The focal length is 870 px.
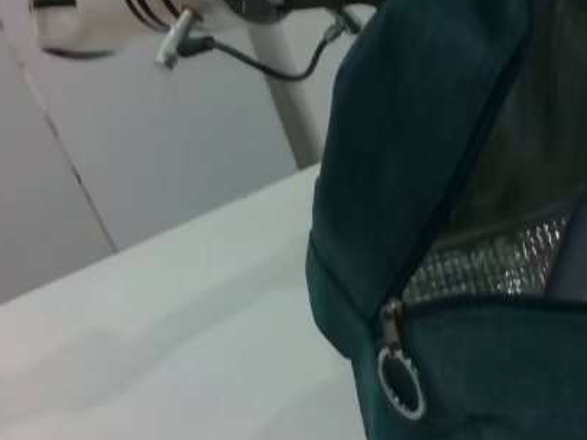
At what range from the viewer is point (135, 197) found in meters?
1.532

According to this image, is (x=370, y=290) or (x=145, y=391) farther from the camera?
(x=145, y=391)

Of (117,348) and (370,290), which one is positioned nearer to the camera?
(370,290)

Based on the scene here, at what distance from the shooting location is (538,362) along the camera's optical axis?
302 mm

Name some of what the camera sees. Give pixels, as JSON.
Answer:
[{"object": "bag", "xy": [526, 398]}]

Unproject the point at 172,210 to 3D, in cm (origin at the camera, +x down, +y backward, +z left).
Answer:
(-1.6, -155.7, 21.1)

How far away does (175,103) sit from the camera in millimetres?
1499

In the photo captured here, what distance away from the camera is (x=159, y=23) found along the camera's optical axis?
1.543ft

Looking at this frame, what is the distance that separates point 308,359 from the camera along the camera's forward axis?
59.1 cm

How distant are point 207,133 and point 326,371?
1.007 m

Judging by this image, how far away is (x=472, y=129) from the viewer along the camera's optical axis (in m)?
0.296

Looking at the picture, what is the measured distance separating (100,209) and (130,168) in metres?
0.087

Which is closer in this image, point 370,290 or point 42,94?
point 370,290

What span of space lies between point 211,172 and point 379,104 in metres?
1.255

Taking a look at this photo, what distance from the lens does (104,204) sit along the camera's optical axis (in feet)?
4.996

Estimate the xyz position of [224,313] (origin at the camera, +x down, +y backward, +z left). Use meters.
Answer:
(0.073, -0.685, 0.054)

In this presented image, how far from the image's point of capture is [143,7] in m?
0.468

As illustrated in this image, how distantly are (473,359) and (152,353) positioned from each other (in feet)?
1.272
